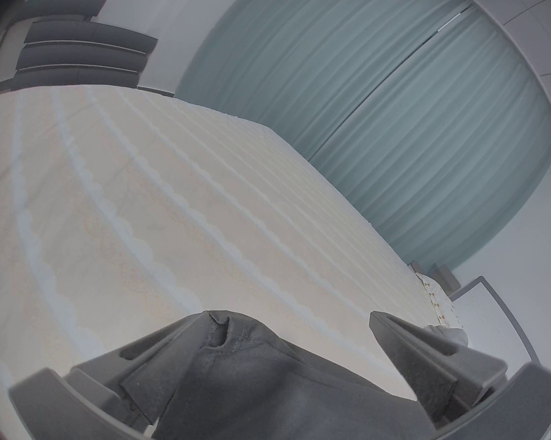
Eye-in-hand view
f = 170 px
Input: Depth estimate for the spot at x=231, y=165, please. Round it. Tell me briefly.
Output: 0.3 m from the camera.
Input: Which one is more in the foreground, the spot at x=282, y=87 or the spot at x=263, y=322? Answer in a sentence.
Output: The closer one is the spot at x=263, y=322.
Input: Work out how far the spot at x=407, y=248 is from the camera's viewpoint. Round it. Answer in a sentence.
Output: The spot at x=407, y=248 sits about 1.3 m away.
Input: Straight-line distance, the spot at x=282, y=87 to the spot at x=333, y=173? Round it. Tell me briefly.
Output: Approximately 0.8 m.
Input: What's the distance from my viewpoint to the spot at x=344, y=164? Round it. Answer in a sentence.
Output: It's about 1.3 m away.
Input: Camera-wise, the spot at x=333, y=173 or the spot at x=264, y=318, which is closer? Answer in a sentence.
Output: That's the spot at x=264, y=318.
Input: What distance separates the spot at x=407, y=248 from the spot at x=344, y=164? Round it. Answer in a sentence.
Output: I'd say 0.9 m.
